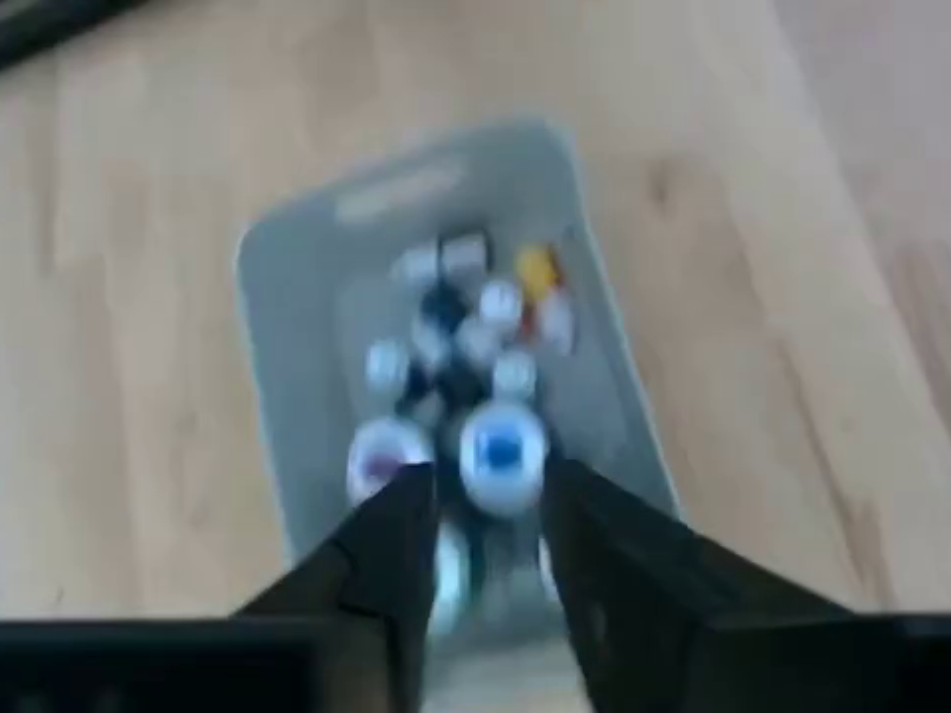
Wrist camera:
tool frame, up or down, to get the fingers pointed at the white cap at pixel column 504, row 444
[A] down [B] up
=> [A]
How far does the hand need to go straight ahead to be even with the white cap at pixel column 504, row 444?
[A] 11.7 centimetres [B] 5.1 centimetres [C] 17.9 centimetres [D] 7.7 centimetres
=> [D]
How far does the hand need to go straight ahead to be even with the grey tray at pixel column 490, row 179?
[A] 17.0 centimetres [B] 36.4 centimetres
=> [A]
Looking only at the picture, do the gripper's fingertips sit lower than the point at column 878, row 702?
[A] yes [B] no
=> [B]
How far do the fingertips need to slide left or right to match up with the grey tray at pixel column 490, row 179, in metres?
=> right by 0.016 metres
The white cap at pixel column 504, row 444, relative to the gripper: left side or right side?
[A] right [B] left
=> [A]
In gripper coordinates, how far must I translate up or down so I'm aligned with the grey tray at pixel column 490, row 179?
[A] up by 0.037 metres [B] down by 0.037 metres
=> [A]
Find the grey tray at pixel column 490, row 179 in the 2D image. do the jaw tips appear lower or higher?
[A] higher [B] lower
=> [B]
